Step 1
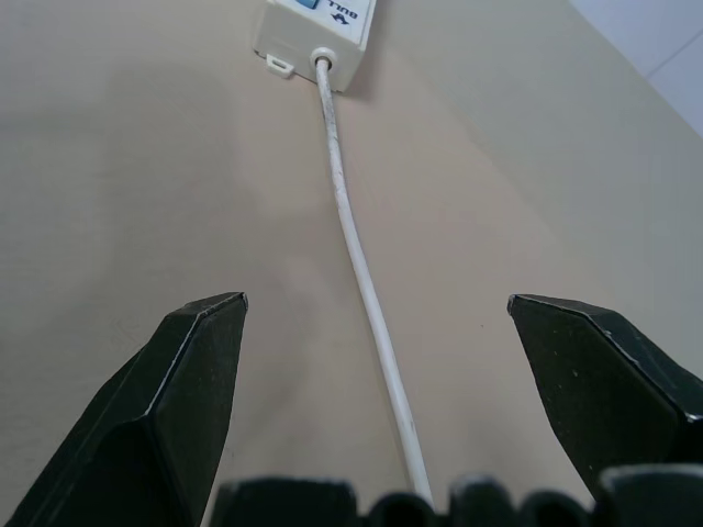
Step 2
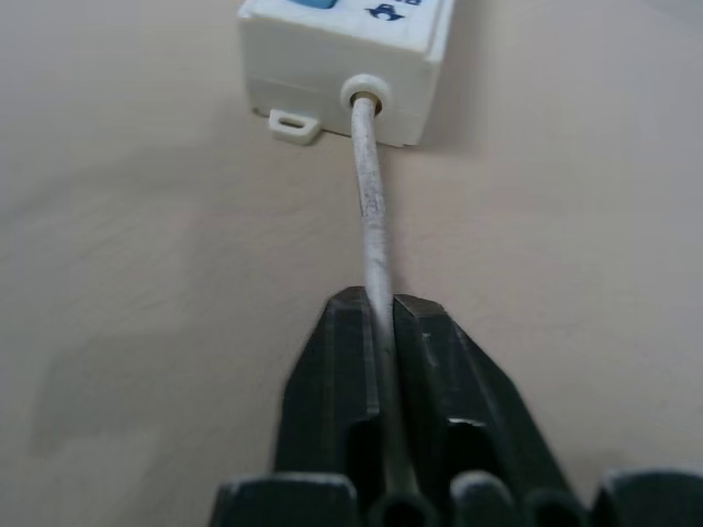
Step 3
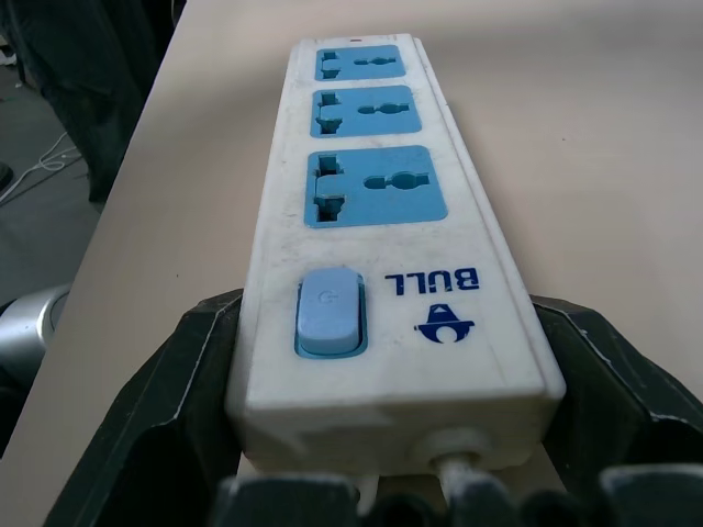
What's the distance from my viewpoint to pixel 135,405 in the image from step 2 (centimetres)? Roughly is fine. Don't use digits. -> nine centimetres
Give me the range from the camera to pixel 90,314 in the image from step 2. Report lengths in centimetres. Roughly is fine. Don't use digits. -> ten centimetres
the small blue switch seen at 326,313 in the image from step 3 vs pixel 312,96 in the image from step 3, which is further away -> pixel 312,96 in the image from step 3
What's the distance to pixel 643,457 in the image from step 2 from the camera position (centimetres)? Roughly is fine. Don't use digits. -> ten centimetres
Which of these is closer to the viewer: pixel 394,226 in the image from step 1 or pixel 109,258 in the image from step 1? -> pixel 109,258 in the image from step 1
